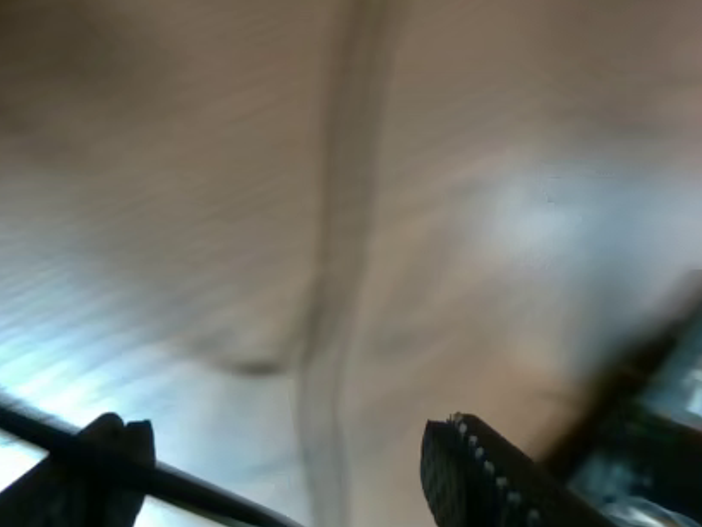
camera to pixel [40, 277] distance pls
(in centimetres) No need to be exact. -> 16 cm.
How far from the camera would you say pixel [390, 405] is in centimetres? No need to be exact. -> 27 cm.
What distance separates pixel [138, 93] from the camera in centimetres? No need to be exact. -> 17 cm.
